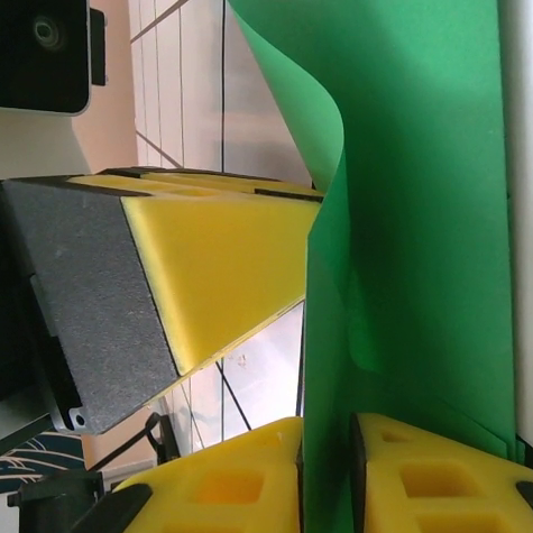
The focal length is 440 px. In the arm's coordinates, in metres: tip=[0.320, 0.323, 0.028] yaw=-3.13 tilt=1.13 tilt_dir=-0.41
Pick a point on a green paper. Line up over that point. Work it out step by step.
Green paper: pixel (409, 303)
Where the gripper would land: (332, 437)
Offset right in the picture ~ 0.007 m
Offset up in the picture ~ 0.028 m
Picture right, in the arm's axes = (cos(yaw), sin(yaw)) = (cos(-3.13), sin(-3.13)) = (-1.000, -0.012)
Picture up, in the arm's axes = (-sin(yaw), cos(yaw)) = (0.012, -1.000)
Move = offset right * picture right + offset up * picture up = 0.007 * (-1.000, -0.012) + 0.028 * (0.012, -1.000) = (-0.007, -0.028) m
Target = tip + move = (0.320, 0.323) + (-0.007, -0.028) = (0.313, 0.295) m
Distance to move = sqrt((-0.007)**2 + (-0.028)**2) = 0.029 m
Lined up to begin with (within 0.02 m)? 0.029 >= 0.02, so no
